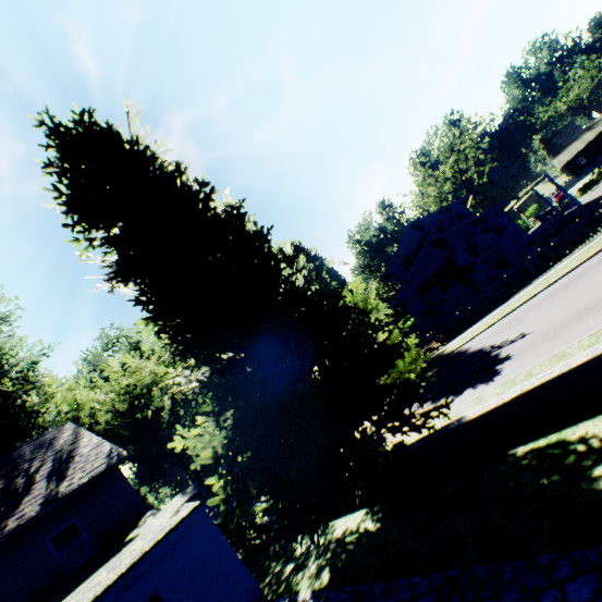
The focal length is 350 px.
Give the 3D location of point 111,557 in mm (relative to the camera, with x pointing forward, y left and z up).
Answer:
(11071, 6045, -8228)

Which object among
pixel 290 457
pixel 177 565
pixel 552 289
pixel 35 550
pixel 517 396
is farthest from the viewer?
pixel 552 289

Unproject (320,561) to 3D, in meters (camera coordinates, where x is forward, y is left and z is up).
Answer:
(9.79, -0.57, -7.44)

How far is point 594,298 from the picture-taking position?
36.1 ft

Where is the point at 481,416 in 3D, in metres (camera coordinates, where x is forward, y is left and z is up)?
(8.04, -4.24, -2.71)

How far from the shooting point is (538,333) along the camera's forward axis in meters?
12.2

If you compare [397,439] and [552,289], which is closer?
[397,439]

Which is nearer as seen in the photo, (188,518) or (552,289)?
(188,518)

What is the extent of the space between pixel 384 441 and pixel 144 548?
753 cm

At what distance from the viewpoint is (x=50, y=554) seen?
12.3 meters

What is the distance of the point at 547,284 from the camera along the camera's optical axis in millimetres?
16794

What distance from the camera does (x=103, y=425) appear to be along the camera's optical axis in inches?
814

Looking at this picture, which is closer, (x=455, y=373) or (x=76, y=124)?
(x=76, y=124)

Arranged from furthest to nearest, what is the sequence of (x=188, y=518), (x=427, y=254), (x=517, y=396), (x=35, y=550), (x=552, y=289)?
1. (x=427, y=254)
2. (x=552, y=289)
3. (x=35, y=550)
4. (x=188, y=518)
5. (x=517, y=396)

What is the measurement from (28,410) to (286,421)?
20139 millimetres

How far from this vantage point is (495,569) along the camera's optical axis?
502cm

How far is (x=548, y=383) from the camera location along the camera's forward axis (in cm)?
700

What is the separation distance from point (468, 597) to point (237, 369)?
7.27 m

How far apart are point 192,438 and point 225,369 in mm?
2090

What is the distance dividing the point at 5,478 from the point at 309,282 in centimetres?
1650

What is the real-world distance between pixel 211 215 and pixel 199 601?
10.7 meters

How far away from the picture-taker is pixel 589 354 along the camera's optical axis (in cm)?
647

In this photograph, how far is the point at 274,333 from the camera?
8.22 m
